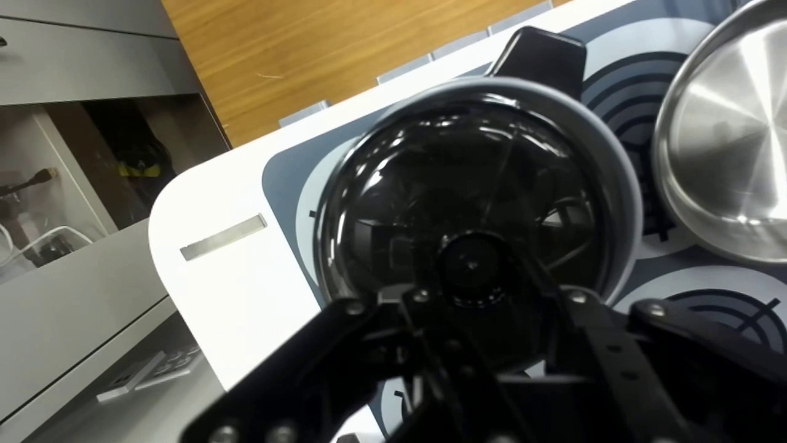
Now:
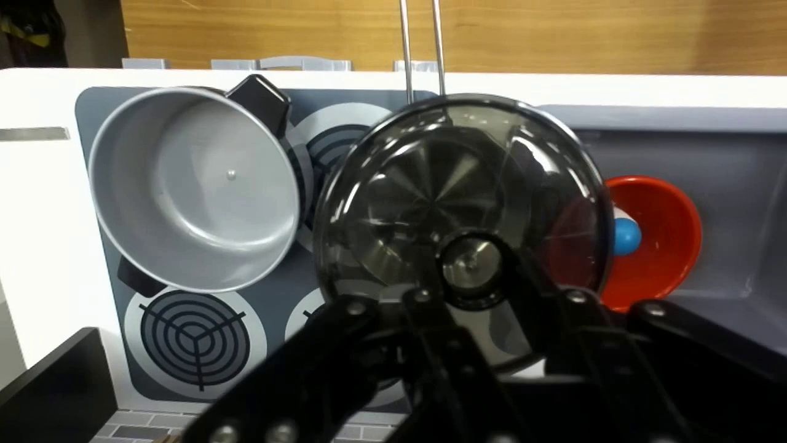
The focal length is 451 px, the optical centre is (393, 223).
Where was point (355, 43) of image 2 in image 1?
[447, 38]
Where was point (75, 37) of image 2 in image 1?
[178, 157]
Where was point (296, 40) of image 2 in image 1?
[383, 65]
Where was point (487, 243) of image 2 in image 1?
moved
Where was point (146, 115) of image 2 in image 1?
hidden
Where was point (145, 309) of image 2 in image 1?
[400, 396]
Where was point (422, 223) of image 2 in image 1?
moved
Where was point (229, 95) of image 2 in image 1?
[489, 67]
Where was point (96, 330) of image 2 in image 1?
[351, 437]
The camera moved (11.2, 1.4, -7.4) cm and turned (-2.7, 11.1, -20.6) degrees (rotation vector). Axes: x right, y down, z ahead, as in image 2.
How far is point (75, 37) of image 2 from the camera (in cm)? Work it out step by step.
Same point in image 1: (178, 157)
Lens distortion: small
Corrected for the turn = (178, 157) rotated by (2.7, -11.1, 20.6) degrees = (105, 29)
Shift in x = 105 − 75 = 30 px
Pixels from centre = 105 − 393 = -288 px
Depth = (focal length × move right − pixels from centre × move ahead) ÷ shift = (451 × 11.2 − (-288) × (-7.4)) ÷ 30 = (5051.2 − 2131.2) ÷ 30 = 2920 ÷ 30 = 97.3 cm
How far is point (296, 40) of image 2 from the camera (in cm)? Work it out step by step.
Same point in image 1: (383, 65)
Lens distortion: small
Corrected for the turn = (383, 65) rotated by (2.7, -11.1, 20.6) degrees = (358, 30)
Shift in x = 358 − 296 = 62 px
Pixels from centre = 358 − 393 = -35 px
Depth = (focal length × move right − pixels from centre × move ahead) ÷ shift = (451 × 11.2 − (-35) × (-7.4)) ÷ 62 = (5051.2 − 259) ÷ 62 = 4792.2 ÷ 62 = 77.3 cm
